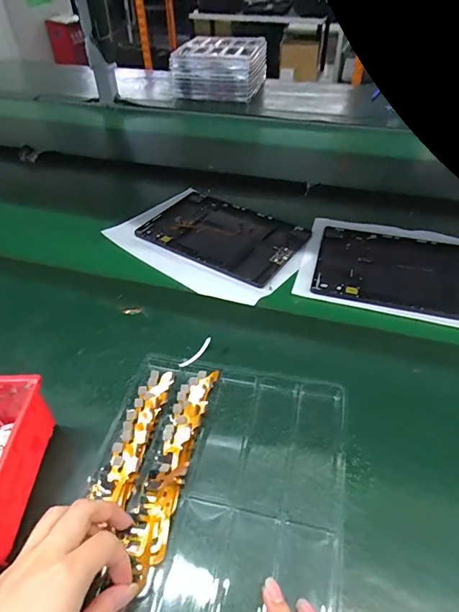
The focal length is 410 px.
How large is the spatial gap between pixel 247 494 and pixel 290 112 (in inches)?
42.37

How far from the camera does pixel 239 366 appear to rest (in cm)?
44.7

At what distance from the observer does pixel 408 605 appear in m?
0.303

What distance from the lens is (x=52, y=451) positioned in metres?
0.385

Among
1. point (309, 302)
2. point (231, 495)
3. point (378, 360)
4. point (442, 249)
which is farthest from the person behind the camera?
point (442, 249)

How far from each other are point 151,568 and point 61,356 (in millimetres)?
243

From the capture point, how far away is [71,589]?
25.1 cm

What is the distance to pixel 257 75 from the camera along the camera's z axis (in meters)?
1.240

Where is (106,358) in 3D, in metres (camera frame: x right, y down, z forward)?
(-0.138, 0.059, 0.459)

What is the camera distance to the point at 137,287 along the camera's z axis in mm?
544

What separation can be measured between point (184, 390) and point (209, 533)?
0.446 feet

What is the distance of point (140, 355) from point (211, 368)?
0.083 m

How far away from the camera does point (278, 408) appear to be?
415 millimetres

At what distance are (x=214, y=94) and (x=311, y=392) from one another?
1.100m

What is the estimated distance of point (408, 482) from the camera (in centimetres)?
36.5

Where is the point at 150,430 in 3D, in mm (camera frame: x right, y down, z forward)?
(-76, 119, 393)

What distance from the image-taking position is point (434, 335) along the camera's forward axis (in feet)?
1.567

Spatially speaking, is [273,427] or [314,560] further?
[273,427]

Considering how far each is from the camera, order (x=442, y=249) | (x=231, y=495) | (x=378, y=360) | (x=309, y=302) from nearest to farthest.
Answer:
(x=231, y=495) < (x=378, y=360) < (x=309, y=302) < (x=442, y=249)

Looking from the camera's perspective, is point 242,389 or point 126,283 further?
point 126,283

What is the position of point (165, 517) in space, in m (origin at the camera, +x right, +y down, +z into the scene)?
(-0.053, 0.174, 0.336)

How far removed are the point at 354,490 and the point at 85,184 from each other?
83.7 cm

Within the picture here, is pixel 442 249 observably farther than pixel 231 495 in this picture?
Yes
